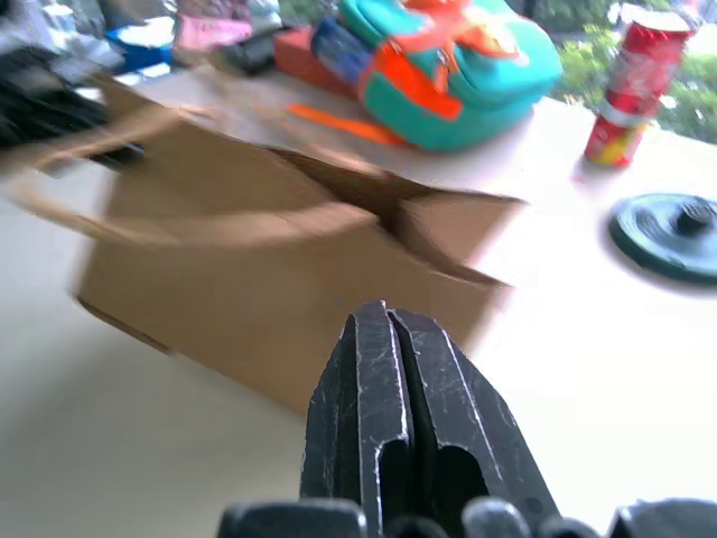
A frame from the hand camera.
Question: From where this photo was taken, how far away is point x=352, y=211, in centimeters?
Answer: ~16.8 cm

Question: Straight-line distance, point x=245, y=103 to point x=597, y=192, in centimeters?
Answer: ~45.1 cm

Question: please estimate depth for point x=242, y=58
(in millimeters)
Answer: ~652 mm

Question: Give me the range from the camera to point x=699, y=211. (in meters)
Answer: ~0.369 m

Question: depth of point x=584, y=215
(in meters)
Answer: ~0.420 m

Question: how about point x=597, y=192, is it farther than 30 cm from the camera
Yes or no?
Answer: yes

